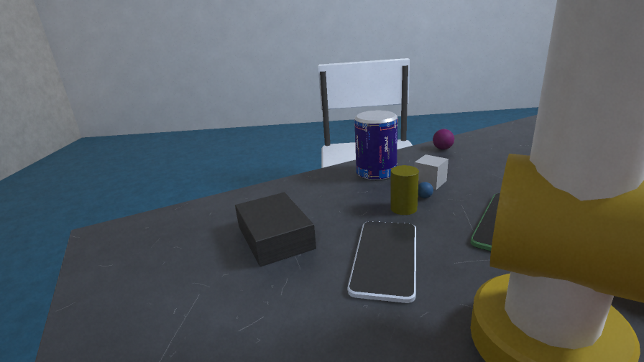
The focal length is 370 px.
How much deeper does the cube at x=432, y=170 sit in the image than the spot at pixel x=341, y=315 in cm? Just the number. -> 23.0
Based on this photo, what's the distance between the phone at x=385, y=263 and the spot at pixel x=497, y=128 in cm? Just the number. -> 59.9
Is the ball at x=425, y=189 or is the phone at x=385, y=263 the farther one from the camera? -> ball
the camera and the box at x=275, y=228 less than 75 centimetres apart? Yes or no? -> yes
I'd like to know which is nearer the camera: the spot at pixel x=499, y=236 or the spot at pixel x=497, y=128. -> spot at pixel x=499, y=236
